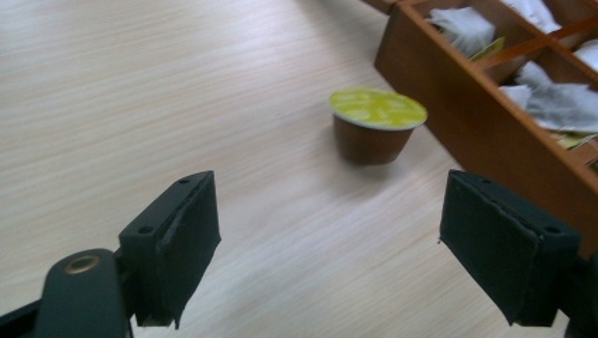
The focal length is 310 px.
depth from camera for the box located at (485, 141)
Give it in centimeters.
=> 16.7 cm
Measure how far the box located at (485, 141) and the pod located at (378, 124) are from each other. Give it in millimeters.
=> 67 mm
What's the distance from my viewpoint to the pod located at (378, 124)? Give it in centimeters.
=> 14.9 cm
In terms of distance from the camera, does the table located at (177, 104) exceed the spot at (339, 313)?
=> Yes
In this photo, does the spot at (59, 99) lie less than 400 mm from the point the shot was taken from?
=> Yes
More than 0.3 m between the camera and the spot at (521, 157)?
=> No
